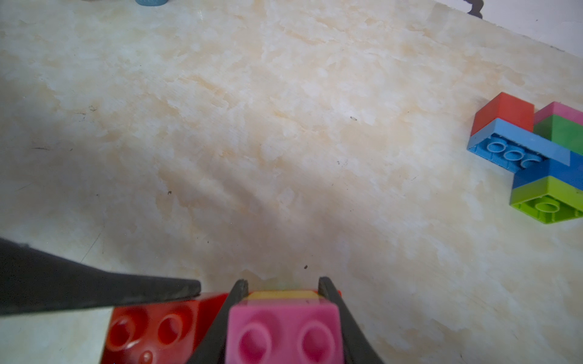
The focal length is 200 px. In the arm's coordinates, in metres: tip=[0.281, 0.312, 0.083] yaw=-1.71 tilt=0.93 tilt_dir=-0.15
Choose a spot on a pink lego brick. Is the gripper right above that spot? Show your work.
Pink lego brick: pixel (284, 330)
Spot straight below the gripper: (285, 291)
Error right in the picture ≈ -0.001 m
Error up in the picture ≈ -0.008 m
Picture right, in the arm's axes = (cos(yaw), sin(yaw)) = (cos(-1.71), sin(-1.71)) = (-0.139, -0.990)
Picture up, in the arm's axes = (-sin(yaw), cos(yaw)) = (0.990, -0.139)
Move = error right × picture right + error up × picture up = -0.001 × (-0.139, -0.990) + (-0.008) × (0.990, -0.139) = (-0.008, 0.002) m
New position = tip + move = (0.281, 0.312) + (-0.008, 0.002) = (0.273, 0.314) m
Distance to move = √((-0.008)² + 0.002²) = 0.008 m
Lined up (within 0.02 m)? 0.008 < 0.02, so yes
